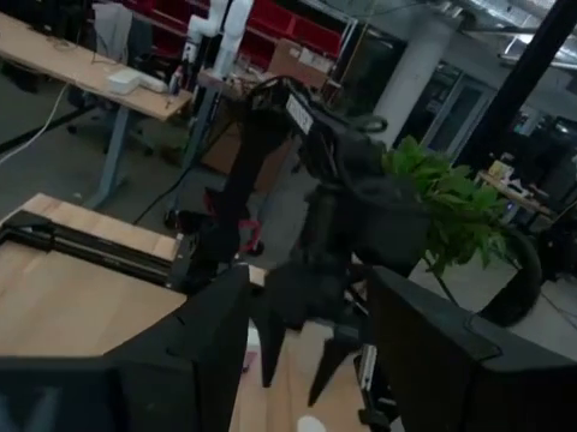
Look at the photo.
Input: Estimate the distance from the camera to the surface at 464,382. (in meters)
Output: 0.06 metres
Input: How far from the camera would you say the surface at 185,102 is (meters)?
Output: 2.37 metres
Input: Compute the norm of the vector from the surface at 185,102 to the surface at 60,109. (in meters)
Output: 1.70 metres
Input: What's the additional depth of the surface at 545,177 compared with the surface at 37,167 (meters)?
Output: 2.74 metres
